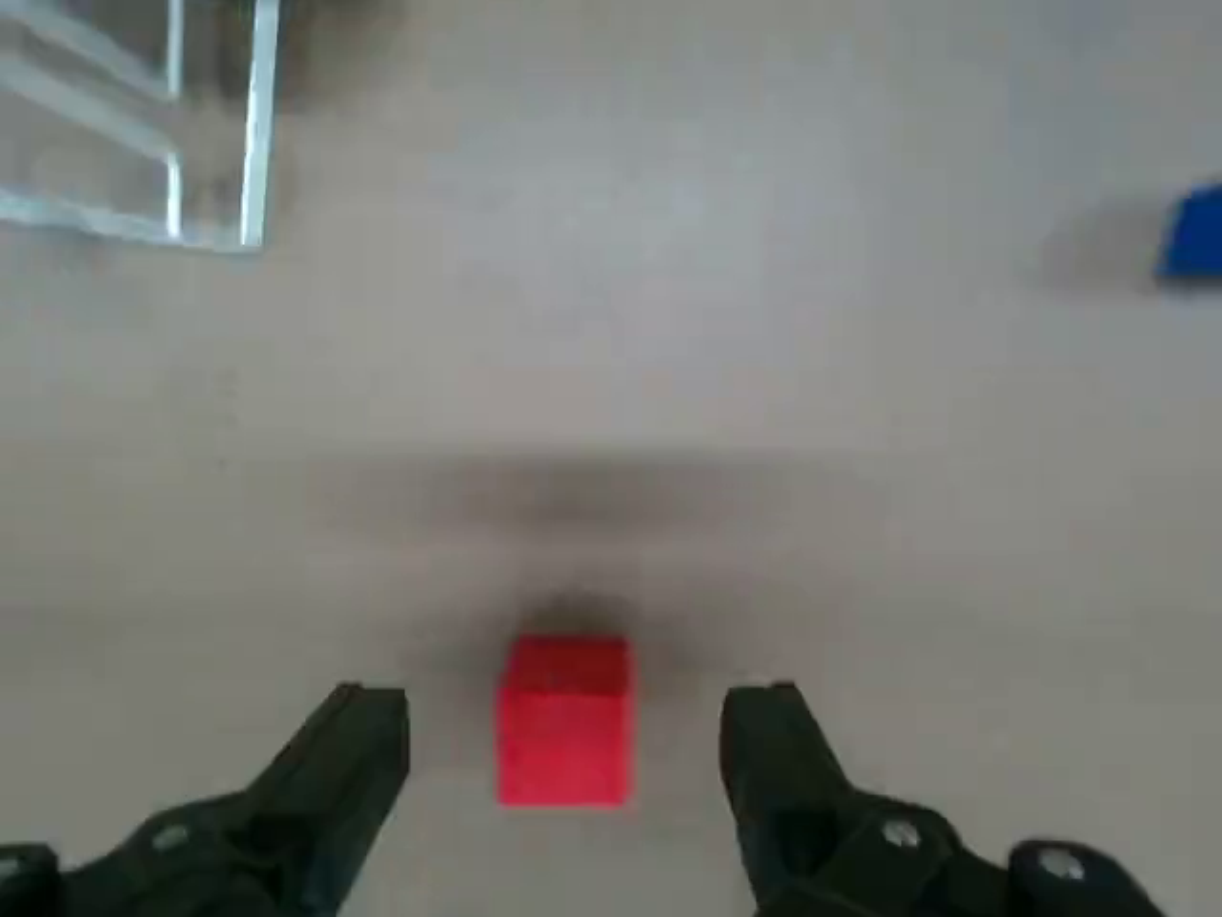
[request] Hey, how wide's the red cube in centimeters? A rough figure will do.
[reply] Probably around 5 centimeters.
[request] Along the viewing direction, how far away is the red cube in centimeters? A rough figure will do.
[reply] It's about 26 centimeters away.
